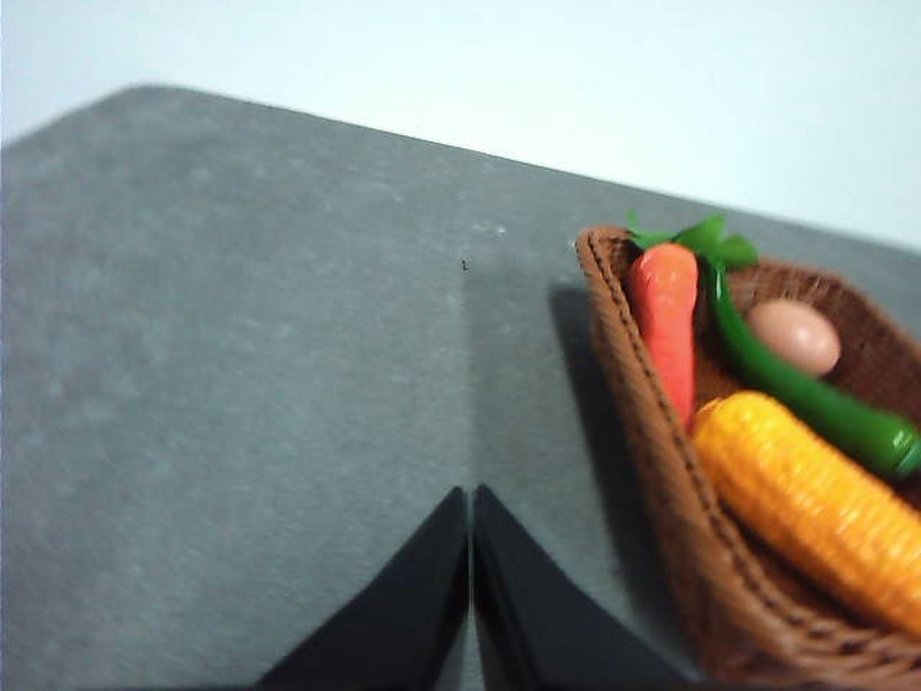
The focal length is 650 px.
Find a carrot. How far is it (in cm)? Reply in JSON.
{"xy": [664, 274], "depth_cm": 39.1}
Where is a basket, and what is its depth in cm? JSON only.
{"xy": [759, 626], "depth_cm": 19.2}
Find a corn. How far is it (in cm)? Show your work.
Pixel: (813, 504)
Edges: (784, 556), (855, 463)
Span in pixels = √((855 - 784)² + (556 - 463)²) = 117 px
Real span ≈ 5.0 cm
Depth = focal length · real span / span in pixels = 650 · 5.0 / 117 = 27.8 cm
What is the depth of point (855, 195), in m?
0.758
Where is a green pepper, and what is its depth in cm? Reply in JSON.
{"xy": [881, 439], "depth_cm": 33.2}
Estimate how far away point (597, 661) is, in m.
0.070
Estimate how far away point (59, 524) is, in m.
0.239
